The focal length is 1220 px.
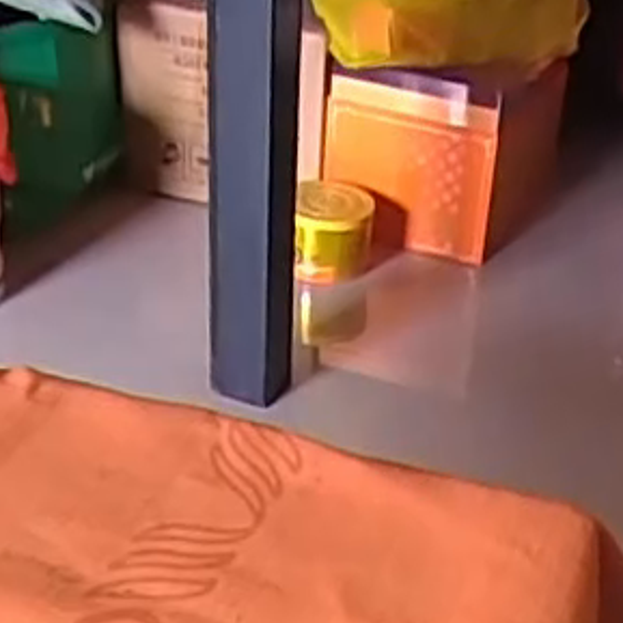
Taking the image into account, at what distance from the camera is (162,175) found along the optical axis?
1940mm

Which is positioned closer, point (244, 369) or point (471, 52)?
point (244, 369)

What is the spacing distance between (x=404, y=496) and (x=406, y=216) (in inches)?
55.01

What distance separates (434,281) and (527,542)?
1.418 meters

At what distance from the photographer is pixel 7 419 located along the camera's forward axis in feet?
1.662

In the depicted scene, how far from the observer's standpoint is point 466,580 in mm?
432

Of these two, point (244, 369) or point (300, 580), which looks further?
point (244, 369)

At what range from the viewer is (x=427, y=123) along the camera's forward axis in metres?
1.849

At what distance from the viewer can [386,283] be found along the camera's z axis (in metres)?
1.822

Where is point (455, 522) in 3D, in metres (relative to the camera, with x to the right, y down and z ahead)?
(0.056, 0.082, 0.465)

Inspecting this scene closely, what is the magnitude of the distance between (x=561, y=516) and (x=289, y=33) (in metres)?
1.155

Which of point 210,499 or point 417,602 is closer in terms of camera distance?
point 417,602

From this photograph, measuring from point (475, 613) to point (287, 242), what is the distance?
4.139 ft

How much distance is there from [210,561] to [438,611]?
8.6cm

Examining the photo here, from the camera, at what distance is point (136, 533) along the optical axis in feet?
1.489

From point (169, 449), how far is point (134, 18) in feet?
4.493

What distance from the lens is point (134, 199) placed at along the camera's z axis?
193.5 centimetres

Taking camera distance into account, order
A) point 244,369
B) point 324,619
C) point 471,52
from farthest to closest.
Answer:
point 471,52 → point 244,369 → point 324,619

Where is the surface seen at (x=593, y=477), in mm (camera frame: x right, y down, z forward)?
(481, 282, 2035)

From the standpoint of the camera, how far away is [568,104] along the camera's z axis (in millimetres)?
2313

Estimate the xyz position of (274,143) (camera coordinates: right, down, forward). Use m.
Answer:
(-0.045, -0.215, 1.609)

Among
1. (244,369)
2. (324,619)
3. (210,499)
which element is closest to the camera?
(324,619)

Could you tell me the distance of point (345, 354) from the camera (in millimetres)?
1812
